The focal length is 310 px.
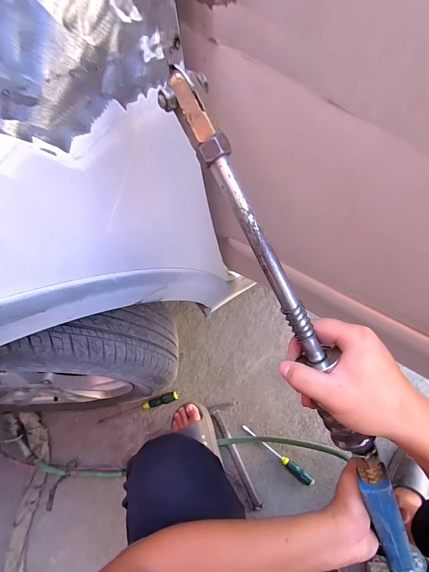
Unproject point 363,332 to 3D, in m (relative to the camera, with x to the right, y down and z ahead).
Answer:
(0.127, 0.042, 0.246)

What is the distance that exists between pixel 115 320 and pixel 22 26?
36.5cm

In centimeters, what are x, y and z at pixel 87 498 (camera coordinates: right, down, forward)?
(-36.8, 62.5, 82.4)

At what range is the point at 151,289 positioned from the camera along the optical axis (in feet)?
1.52

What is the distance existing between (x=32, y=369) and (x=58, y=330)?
2.82 inches

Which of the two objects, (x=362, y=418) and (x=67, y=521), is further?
(x=67, y=521)

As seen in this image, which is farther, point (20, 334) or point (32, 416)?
point (32, 416)

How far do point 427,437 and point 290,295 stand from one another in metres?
0.16

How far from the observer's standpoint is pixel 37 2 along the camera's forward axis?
0.24m

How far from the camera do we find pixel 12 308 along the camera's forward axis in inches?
13.94

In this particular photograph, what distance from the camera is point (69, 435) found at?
34.63 inches

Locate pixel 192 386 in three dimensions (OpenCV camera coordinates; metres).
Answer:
(-0.066, 0.319, 0.907)

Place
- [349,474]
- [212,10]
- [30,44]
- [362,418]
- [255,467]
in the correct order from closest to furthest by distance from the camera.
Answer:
[362,418] → [30,44] → [212,10] → [349,474] → [255,467]

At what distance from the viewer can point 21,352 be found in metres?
0.45

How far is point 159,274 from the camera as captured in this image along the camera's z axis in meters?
0.45

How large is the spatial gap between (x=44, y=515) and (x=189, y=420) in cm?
48.7

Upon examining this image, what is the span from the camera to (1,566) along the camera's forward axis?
74.1 centimetres

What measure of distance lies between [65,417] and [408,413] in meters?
0.96

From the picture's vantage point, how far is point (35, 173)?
0.30 m

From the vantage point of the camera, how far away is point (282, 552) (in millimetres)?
283

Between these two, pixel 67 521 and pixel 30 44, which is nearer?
pixel 30 44

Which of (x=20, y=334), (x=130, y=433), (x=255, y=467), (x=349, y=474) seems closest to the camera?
(x=349, y=474)

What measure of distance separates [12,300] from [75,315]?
0.07 metres
